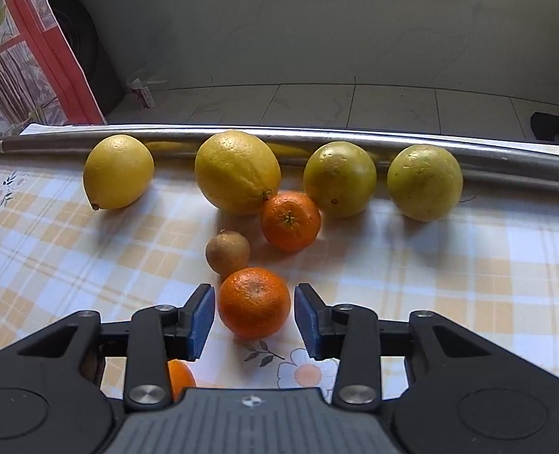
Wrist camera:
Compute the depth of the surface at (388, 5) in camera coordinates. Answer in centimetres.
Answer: 94.9 cm
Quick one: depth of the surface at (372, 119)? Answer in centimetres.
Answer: 108.6 cm
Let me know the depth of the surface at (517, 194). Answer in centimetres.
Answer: 21.2 cm
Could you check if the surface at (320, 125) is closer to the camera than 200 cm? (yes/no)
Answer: yes
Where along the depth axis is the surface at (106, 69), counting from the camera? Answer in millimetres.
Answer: 1359 mm
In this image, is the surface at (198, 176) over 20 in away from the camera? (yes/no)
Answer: no
